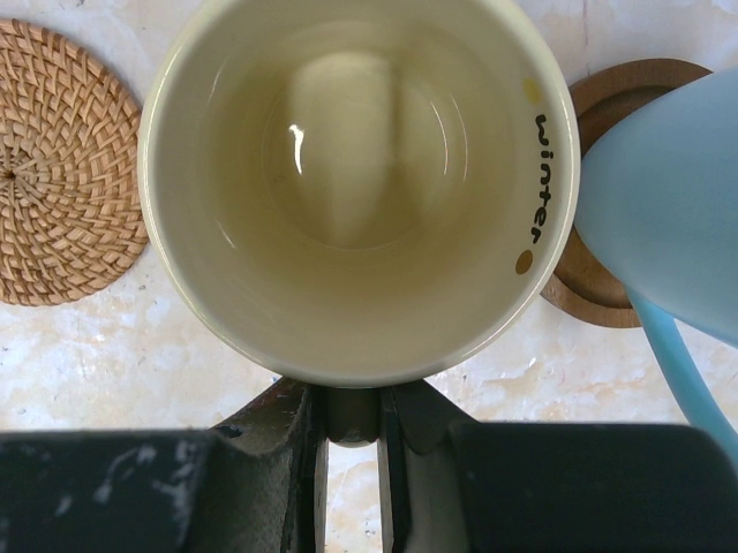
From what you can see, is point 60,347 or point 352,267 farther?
point 60,347

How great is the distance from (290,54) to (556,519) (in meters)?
0.127

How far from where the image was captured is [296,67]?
138 millimetres

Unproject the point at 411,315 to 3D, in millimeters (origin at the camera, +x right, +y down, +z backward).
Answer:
(11, 9, -117)

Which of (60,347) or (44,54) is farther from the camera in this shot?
(60,347)

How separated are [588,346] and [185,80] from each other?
19.7 cm

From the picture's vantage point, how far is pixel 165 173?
0.088 metres

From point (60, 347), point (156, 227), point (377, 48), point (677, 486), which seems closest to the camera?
point (677, 486)

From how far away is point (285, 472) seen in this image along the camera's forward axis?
4.5cm

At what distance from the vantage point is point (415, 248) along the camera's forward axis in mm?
148

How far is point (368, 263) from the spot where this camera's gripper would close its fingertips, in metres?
0.026

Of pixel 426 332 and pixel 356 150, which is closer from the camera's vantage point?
pixel 426 332

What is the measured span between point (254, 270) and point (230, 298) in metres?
0.020

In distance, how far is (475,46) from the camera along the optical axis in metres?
0.097

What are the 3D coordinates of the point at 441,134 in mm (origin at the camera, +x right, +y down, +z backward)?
(24, -48, -149)

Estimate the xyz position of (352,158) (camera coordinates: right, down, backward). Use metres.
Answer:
(-0.006, -0.043, -0.158)

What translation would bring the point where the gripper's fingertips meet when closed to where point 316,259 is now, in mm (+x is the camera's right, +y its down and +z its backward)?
(-14, -27, 0)

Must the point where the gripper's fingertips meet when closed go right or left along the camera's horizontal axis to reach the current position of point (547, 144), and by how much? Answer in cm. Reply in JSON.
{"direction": "right", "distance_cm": 4.0}

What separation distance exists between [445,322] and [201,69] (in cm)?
7.5

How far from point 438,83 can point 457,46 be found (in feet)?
0.092

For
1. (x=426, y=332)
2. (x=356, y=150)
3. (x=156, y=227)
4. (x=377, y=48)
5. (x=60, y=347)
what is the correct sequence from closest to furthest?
1. (x=156, y=227)
2. (x=426, y=332)
3. (x=377, y=48)
4. (x=356, y=150)
5. (x=60, y=347)

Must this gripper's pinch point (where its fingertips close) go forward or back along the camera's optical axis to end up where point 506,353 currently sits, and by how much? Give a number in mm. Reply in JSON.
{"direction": "forward", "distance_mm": 58}

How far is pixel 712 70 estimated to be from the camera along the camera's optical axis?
18.5 cm

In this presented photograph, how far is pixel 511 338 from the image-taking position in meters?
0.205

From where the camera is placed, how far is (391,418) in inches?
3.23

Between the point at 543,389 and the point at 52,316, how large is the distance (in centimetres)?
22.1

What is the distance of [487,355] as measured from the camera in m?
0.206
